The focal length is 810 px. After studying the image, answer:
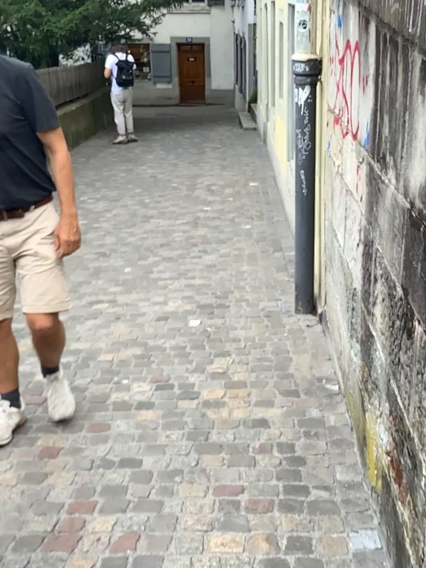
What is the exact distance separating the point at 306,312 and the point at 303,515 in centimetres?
215

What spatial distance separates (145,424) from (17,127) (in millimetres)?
1244

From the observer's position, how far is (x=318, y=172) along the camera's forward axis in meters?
4.31

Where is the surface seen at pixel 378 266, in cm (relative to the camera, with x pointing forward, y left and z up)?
(236, -49, 5)

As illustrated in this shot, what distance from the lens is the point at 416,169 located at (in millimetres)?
1816

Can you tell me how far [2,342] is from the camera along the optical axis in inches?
119

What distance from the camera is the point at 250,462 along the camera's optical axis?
2.89 metres

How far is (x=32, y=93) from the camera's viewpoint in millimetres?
2847

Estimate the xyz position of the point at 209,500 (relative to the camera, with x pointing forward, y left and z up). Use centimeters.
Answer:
(265, 1, -72)

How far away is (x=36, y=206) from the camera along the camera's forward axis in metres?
2.91

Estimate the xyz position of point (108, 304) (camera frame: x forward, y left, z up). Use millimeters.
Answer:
(4887, 631, -125)

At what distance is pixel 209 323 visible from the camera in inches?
175

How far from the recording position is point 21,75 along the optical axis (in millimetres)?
2853

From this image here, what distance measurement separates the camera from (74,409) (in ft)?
11.2
